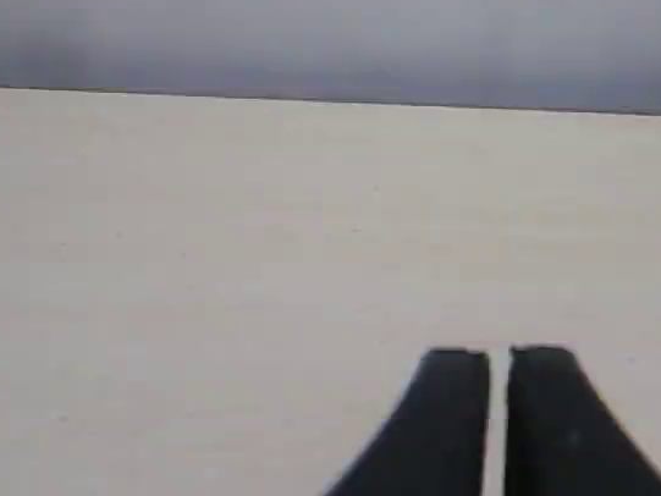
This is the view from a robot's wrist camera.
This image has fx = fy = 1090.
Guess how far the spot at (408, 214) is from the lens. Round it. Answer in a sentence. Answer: The camera depth at the spot at (408, 214) is 58 centimeters.
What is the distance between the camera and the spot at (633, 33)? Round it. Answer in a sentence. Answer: From where the picture was taken, the spot at (633, 33) is about 69 centimeters away.
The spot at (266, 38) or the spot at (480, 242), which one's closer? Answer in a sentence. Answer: Between the spot at (480, 242) and the spot at (266, 38), the one that comes first in depth is the spot at (480, 242).
